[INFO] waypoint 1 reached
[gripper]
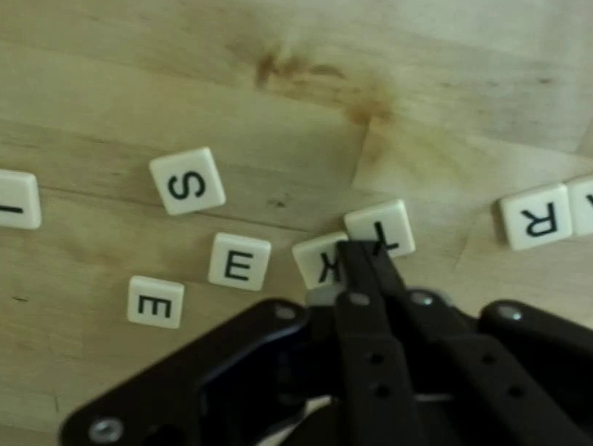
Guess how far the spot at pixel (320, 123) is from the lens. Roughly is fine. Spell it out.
Fifteen centimetres.
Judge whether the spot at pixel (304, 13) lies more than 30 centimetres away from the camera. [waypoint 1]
No.
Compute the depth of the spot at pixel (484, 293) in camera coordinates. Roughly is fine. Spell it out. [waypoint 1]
Nineteen centimetres.
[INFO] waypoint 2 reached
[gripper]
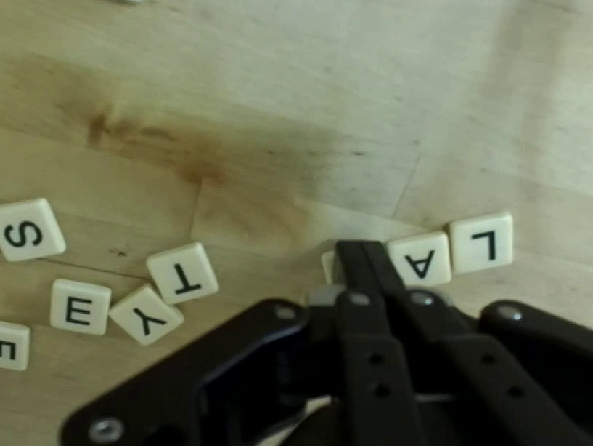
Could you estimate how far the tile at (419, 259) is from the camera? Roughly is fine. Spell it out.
Eighteen centimetres.
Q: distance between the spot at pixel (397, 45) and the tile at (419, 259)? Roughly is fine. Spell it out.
Seven centimetres.
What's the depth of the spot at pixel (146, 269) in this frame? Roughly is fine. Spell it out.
Seventeen centimetres.
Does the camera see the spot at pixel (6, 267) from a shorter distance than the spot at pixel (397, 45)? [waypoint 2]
No.
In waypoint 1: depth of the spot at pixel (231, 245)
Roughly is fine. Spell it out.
Seventeen centimetres.
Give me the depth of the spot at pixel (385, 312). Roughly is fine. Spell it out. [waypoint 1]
Twelve centimetres.
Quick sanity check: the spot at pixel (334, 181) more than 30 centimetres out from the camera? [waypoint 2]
No.
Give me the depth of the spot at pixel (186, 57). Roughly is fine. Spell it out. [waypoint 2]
Fourteen centimetres.
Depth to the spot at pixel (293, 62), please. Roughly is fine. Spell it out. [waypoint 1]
Fifteen centimetres.
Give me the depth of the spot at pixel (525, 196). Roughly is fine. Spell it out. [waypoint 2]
Seventeen centimetres.
